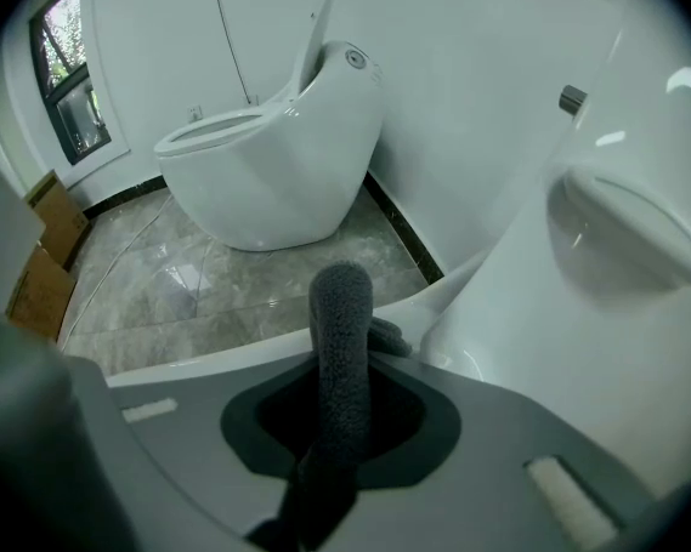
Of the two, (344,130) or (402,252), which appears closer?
(344,130)

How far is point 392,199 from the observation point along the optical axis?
2.385 feet

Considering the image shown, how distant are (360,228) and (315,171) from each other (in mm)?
385

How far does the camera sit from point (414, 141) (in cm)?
50.3

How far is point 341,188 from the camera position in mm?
481

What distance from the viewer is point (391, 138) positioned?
60.6 cm

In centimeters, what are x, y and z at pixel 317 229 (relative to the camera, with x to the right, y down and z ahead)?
(-9.6, -15.8, 61.1)

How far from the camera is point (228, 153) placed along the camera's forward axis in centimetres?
30.7

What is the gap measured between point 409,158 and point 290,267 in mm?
576

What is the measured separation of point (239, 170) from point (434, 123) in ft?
1.80

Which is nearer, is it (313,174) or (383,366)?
(383,366)

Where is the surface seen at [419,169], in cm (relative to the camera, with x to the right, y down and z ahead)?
(25.0, -35.9, 53.3)

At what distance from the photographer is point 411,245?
68.9 centimetres

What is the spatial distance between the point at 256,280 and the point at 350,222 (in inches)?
17.73

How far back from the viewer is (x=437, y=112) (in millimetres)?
374

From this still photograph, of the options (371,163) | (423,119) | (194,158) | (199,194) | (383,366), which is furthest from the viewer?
(371,163)

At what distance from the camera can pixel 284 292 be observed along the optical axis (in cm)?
57.5

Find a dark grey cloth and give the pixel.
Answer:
(339,323)
